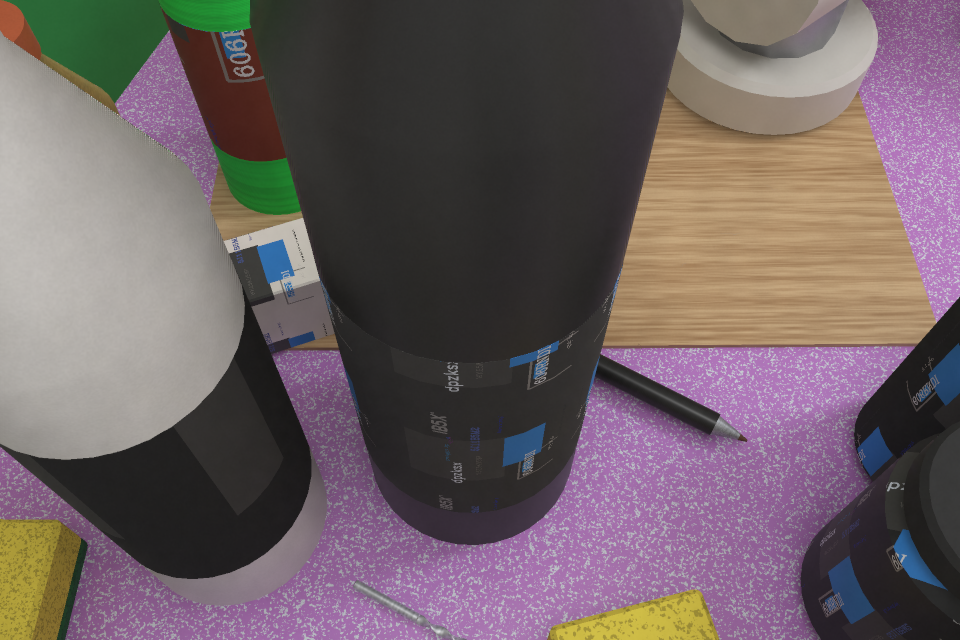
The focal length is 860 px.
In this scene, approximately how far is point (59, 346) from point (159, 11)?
0.866 meters

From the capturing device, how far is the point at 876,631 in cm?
28.8

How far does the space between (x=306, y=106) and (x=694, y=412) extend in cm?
25.6

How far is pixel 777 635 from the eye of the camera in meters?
0.332

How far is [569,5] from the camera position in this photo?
144 mm

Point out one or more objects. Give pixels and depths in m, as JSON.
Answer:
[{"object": "pen", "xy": [665, 399], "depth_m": 0.371}]

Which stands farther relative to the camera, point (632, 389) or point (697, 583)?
point (632, 389)

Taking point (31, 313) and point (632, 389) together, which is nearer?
point (31, 313)

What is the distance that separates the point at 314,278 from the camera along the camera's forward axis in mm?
361

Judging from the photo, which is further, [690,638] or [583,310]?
[690,638]

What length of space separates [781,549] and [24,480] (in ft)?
1.043

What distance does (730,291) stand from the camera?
41.3 cm

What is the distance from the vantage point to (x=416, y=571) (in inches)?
13.57

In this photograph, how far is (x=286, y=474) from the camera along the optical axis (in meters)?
0.290

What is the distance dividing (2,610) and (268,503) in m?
0.113

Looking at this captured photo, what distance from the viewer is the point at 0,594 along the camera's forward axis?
1.020 ft

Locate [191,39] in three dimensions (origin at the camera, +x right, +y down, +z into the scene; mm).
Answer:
(-116, -113, 345)

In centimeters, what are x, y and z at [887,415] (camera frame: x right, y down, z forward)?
(16.1, 3.8, 33.9)
